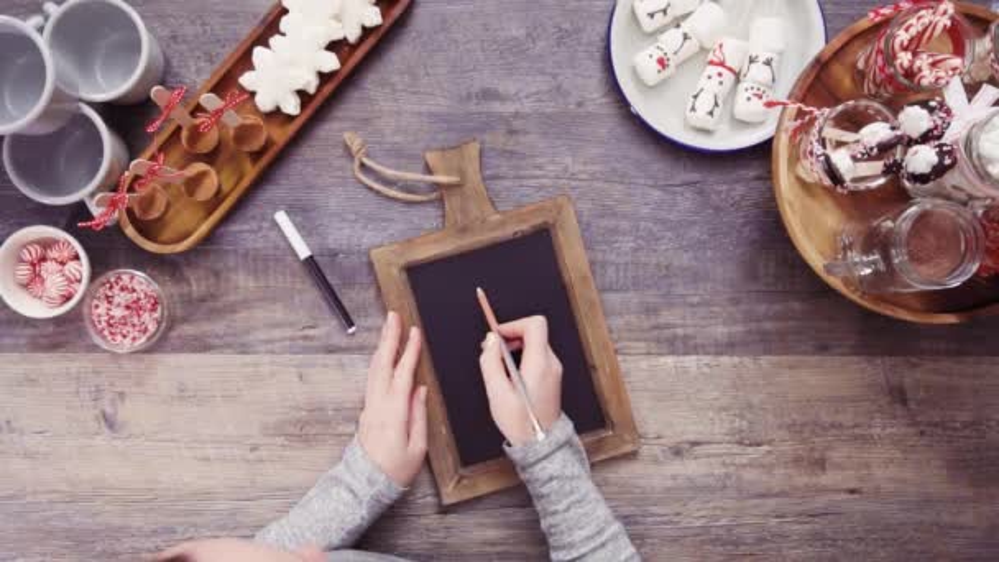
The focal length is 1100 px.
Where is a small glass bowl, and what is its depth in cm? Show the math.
Pixel: (117, 345)
Endpoints: (84, 301), (165, 327)
Size in the image = √((165 − 84)² + (327 − 301)²) = 85 px
Actual size ≈ 8.0 cm
Distance from the camera = focal length × actual size ÷ size in the image = 1100 × 8.0 ÷ 85 = 103.5 cm
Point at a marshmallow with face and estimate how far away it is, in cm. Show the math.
Pixel: (759, 69)
Endpoints: (748, 122), (773, 18)
Size in the image = √((773 − 748)² + (122 − 18)²) = 107 px
Actual size ≈ 9.8 cm
Distance from the camera = focal length × actual size ÷ size in the image = 1100 × 9.8 ÷ 107 = 100.7 cm
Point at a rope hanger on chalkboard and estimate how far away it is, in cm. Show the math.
Pixel: (391, 175)
Endpoints: (344, 140), (439, 196)
Size in the image = √((439 − 344)² + (196 − 140)²) = 110 px
Actual size ≈ 10.5 cm
Distance from the camera = focal length × actual size ÷ size in the image = 1100 × 10.5 ÷ 110 = 105.0 cm
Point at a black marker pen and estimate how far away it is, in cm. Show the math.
Pixel: (314, 270)
Endpoints: (278, 211), (354, 332)
Size in the image = √((354 − 278)² + (332 − 211)²) = 143 px
Actual size ≈ 13.6 cm
Distance from the camera = focal length × actual size ÷ size in the image = 1100 × 13.6 ÷ 143 = 104.6 cm
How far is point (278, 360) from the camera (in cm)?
106.3
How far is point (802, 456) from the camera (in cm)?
106.9
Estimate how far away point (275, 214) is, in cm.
105.8
